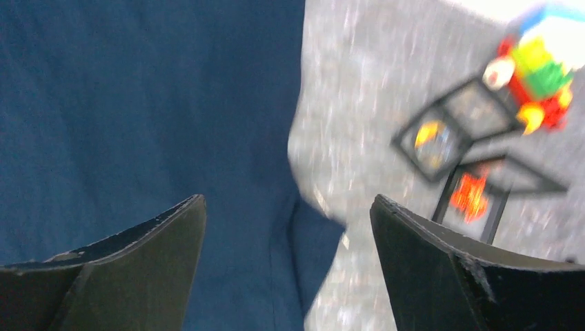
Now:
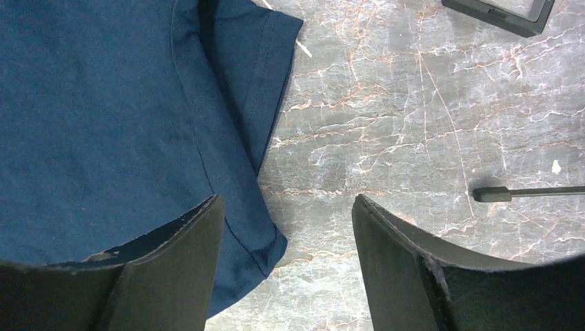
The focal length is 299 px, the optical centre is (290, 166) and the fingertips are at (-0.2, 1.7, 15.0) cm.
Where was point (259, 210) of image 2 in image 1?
out of view
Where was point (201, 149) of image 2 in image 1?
[276, 304]
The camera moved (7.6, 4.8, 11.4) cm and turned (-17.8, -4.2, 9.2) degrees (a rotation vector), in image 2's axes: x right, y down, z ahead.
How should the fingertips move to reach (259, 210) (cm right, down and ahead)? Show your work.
Match in image 1: out of view, so can't triangulate
Depth by eye: about 19.0 cm
Right of the camera = (x - centre x) * depth / focal length = (259 - 290) * 19.0 / 299 = -2.0 cm
Down from the camera = (y - centre y) * depth / focal length = (210 - 166) * 19.0 / 299 = 2.8 cm
From the fingertips = (right, down, depth) - fingertips = (-2.0, 2.8, 19.0) - (-0.2, 1.7, 15.0) = (-1.8, 1.1, 4.0) cm
Would closing now pinch that exact spot? no
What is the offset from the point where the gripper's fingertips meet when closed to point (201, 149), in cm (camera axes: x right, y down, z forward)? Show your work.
Match in image 1: (276, 304)
Lens distortion: small
Without the rotation = (276, 304) rotated by (17.8, 4.2, -9.2) degrees = (312, 202)
Shift in x = 312 - 201 = 111 px
Pixels from centre = 312 - 290 = 22 px
Depth = (focal length * move right - pixels from centre * move ahead) / shift = (299 * 7.6 - 22 * 11.4) / 111 = (2272.4 - 250.8) / 111 = 2021.6 / 111 = 18.2 cm
Right of the camera = (x - centre x) * depth / focal length = (201 - 290) * 18.2 / 299 = -5.4 cm
Down from the camera = (y - centre y) * depth / focal length = (149 - 166) * 18.2 / 299 = -1.0 cm
From the fingertips = (right, down, depth) - fingertips = (-5.4, -1.0, 18.2) - (-0.2, 1.7, 15.0) = (-5.2, -2.7, 3.2) cm
Would closing now pinch that exact spot? no
